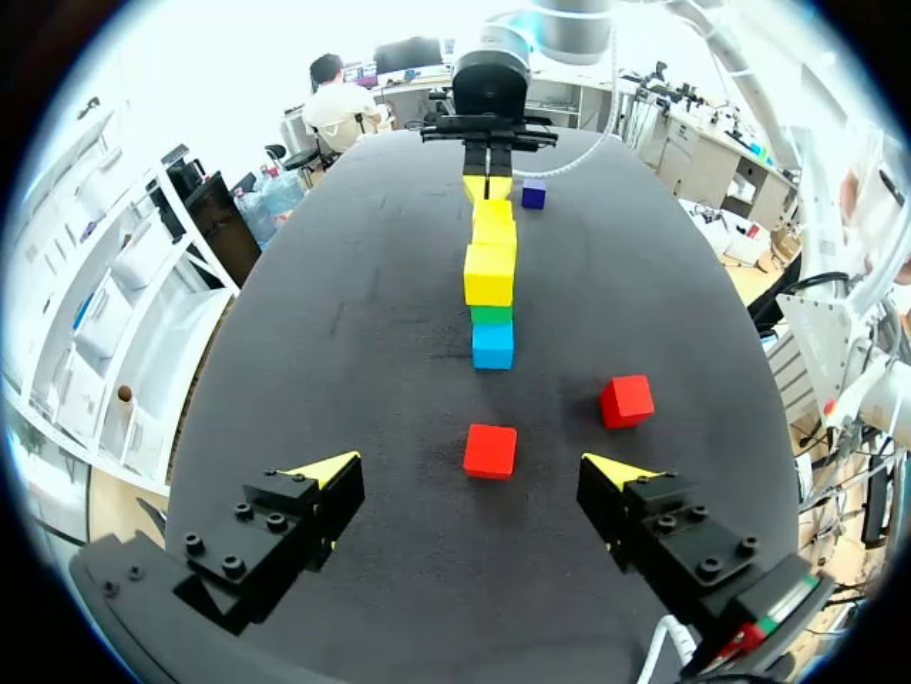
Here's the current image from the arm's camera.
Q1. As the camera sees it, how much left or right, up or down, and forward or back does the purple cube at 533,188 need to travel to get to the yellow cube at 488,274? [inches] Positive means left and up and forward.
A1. [+2.8, -6.4, -6.5]

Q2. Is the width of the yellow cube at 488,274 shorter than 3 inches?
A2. Yes.

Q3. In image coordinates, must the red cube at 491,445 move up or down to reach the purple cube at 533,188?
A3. up

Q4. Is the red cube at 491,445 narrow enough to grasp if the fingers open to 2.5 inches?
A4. Yes.

